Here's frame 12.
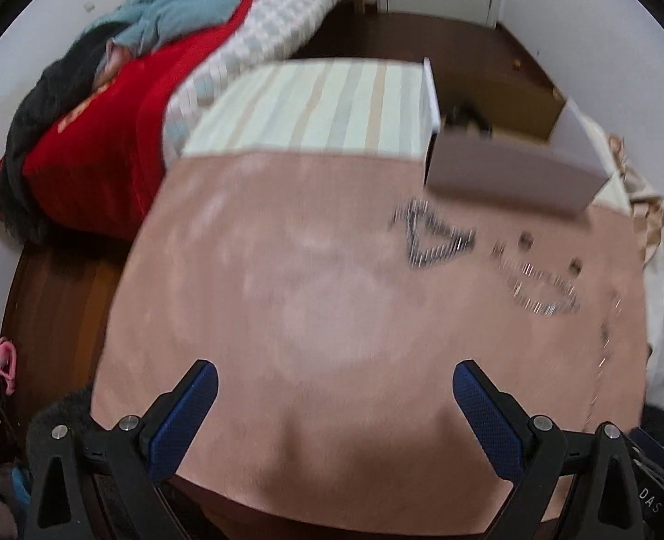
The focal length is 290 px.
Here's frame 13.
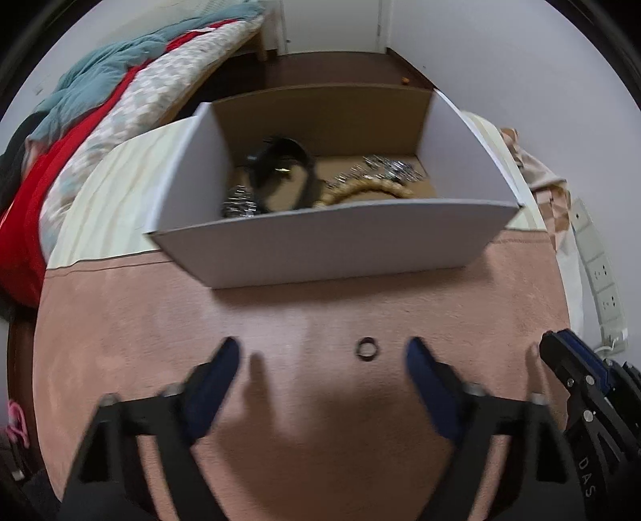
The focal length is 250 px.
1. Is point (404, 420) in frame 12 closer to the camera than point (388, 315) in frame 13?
No.
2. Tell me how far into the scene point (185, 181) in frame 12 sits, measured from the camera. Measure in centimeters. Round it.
Approximately 28 cm.
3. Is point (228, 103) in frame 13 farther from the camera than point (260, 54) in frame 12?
No.
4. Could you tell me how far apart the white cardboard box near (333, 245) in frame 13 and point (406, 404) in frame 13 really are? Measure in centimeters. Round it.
Approximately 10 cm.
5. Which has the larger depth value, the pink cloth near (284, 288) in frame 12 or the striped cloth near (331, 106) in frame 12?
The striped cloth.
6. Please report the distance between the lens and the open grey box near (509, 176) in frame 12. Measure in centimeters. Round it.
Approximately 20 cm.
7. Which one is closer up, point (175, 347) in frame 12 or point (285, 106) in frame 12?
Point (175, 347) in frame 12.
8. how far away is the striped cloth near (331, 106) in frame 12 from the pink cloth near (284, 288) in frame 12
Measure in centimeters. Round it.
Approximately 23 cm.
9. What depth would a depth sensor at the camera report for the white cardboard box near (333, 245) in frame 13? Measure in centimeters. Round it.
Approximately 11 cm.
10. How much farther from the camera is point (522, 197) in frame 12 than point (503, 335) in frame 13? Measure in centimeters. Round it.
9 cm.
